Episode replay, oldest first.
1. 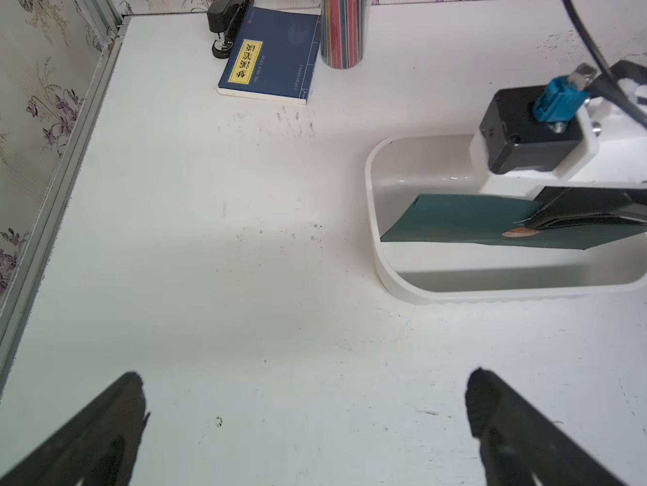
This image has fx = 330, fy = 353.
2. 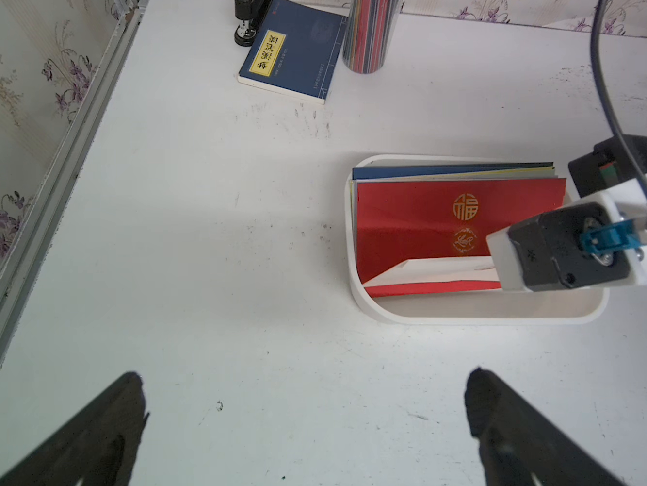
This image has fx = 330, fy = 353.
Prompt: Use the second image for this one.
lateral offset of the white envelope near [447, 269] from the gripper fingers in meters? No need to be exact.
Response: About 0.12 meters right.

